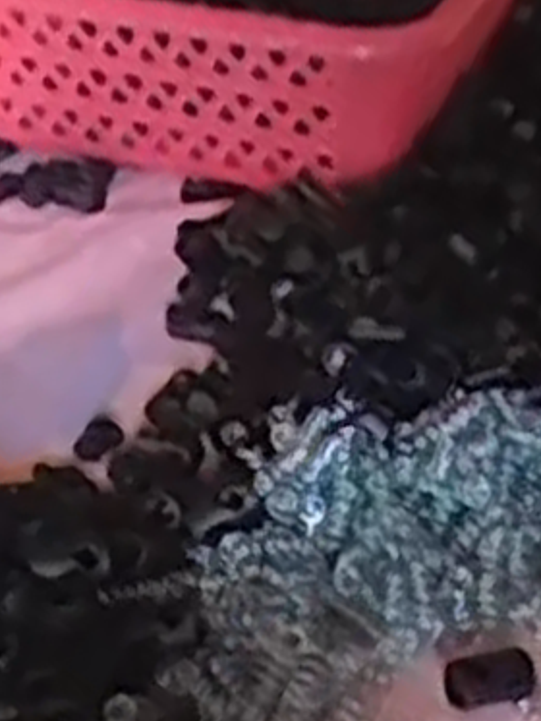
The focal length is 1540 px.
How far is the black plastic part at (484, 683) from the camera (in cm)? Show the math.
Opposite edges: (442, 686), (535, 670)
Actual span ≈ 2.3 cm
Span in the image = √((535 - 442)² + (686 - 670)²) = 94 px
Distance = focal length · actual span / span in the image = 1540 · 2.3 / 94 = 37.7 cm
